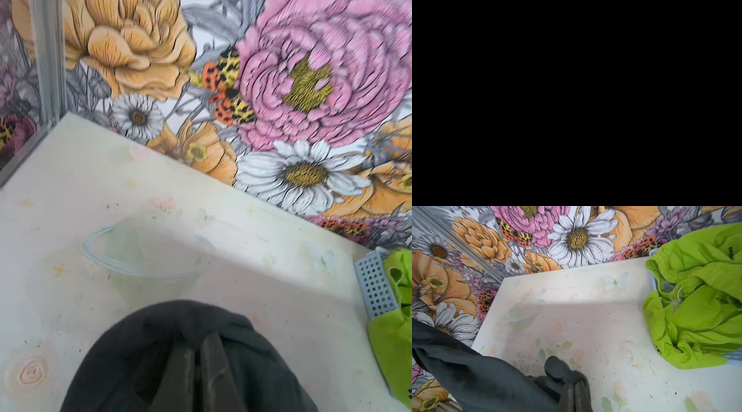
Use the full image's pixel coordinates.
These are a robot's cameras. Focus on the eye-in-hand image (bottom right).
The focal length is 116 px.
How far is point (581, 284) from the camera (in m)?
0.555
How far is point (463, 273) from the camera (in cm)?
65.9
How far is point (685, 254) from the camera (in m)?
0.352
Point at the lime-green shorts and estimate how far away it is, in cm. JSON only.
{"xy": [697, 313], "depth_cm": 32.8}
